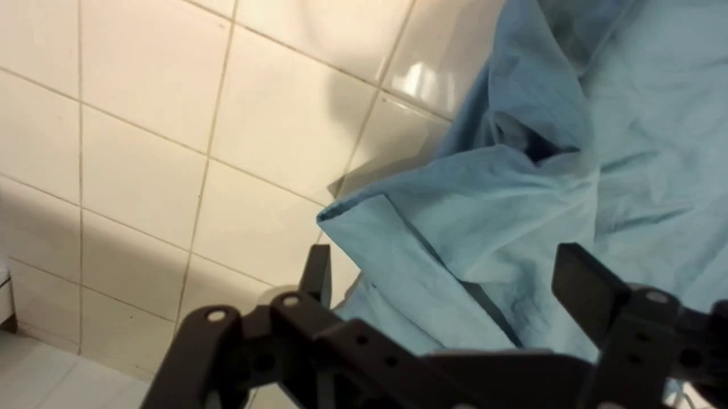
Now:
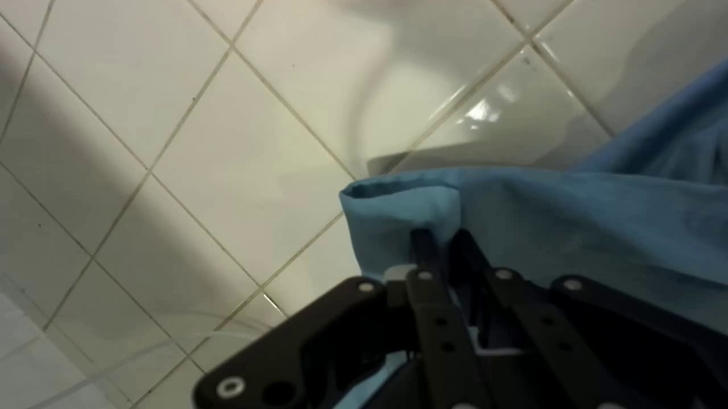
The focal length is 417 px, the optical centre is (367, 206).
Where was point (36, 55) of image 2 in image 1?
[83, 210]
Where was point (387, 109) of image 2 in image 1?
[320, 156]
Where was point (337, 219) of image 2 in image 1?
[322, 232]
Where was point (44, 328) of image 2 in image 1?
hidden
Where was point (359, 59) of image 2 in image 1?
[289, 135]
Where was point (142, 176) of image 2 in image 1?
[187, 256]
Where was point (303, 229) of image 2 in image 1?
[304, 247]
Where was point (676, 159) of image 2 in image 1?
[485, 126]
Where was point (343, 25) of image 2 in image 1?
[270, 119]
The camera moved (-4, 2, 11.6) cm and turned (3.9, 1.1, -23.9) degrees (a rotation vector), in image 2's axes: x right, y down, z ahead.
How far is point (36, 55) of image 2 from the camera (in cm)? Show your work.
In image 1: (83, 210)
Lens distortion: small
With the camera's turn undone = (83, 210) rotated by (-3.9, -1.1, 23.9) degrees = (90, 120)
Disparity in y = 120 - 55 = 65 px
Pixels from centre = 120 - 206 = -86 px
Depth = (focal length * move down - pixels from centre * move ahead) / disparity = (417 * 2 - (-86) * 11.6) / 65 = (834 - (-997.6)) / 65 = 1831.6 / 65 = 28.2 cm
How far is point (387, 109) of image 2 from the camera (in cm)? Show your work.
In image 1: (320, 156)
Lens distortion: small
With the camera's turn undone = (320, 156) rotated by (-3.9, -1.1, 23.9) degrees = (331, 167)
Disparity in y = 167 - 109 = 58 px
Pixels from centre = 167 - 206 = -39 px
Depth = (focal length * move down - pixels from centre * move ahead) / disparity = (417 * 2 - (-39) * 11.6) / 58 = (834 - (-452.4)) / 58 = 1286.4 / 58 = 22.2 cm
